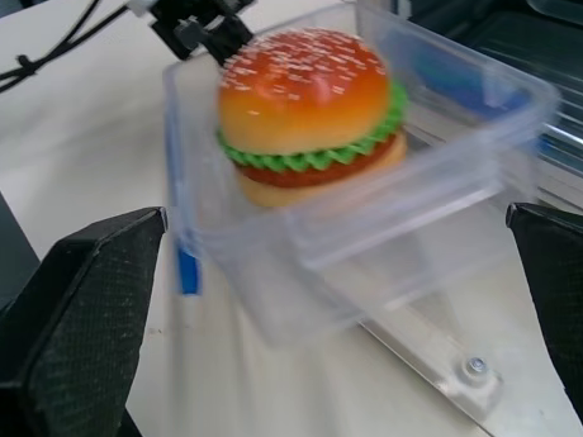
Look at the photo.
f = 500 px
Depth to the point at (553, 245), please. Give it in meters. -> 0.083
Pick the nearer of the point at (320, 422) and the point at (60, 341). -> point at (60, 341)
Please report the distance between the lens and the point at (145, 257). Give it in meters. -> 0.092
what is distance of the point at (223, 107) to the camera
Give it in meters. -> 0.228
